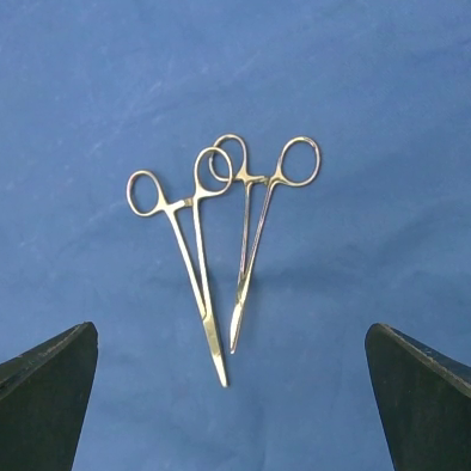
What's the spacing between the jaw tips and the cloth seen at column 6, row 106? A rough figure will do. -> Approximately 269 mm
After a 200 mm push forward along its pointing axis, is the end effector still shy of the scissors seen at column 163, row 206? (Y/N) -> N
How far is the scissors seen at column 163, row 206 laterally from where the fingertips are? A rough figure will do. -> Left: 43 mm
